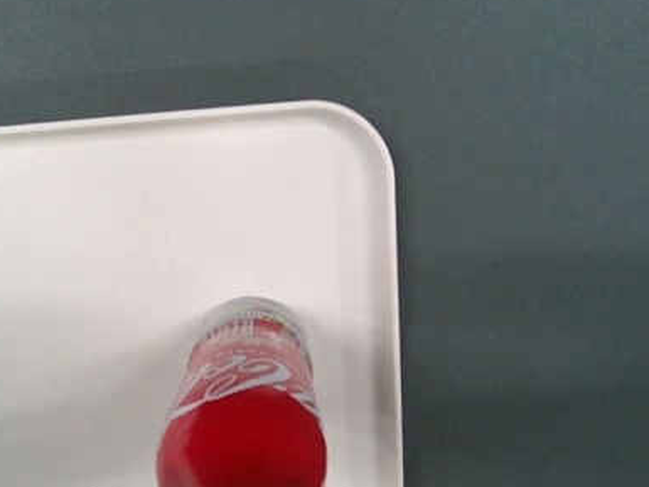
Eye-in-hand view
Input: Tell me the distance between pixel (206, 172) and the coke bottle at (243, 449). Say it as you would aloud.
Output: Fifteen centimetres
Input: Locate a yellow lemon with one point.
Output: No yellow lemon visible
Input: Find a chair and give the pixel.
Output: Chair not visible
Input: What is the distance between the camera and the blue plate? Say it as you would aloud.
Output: Not found
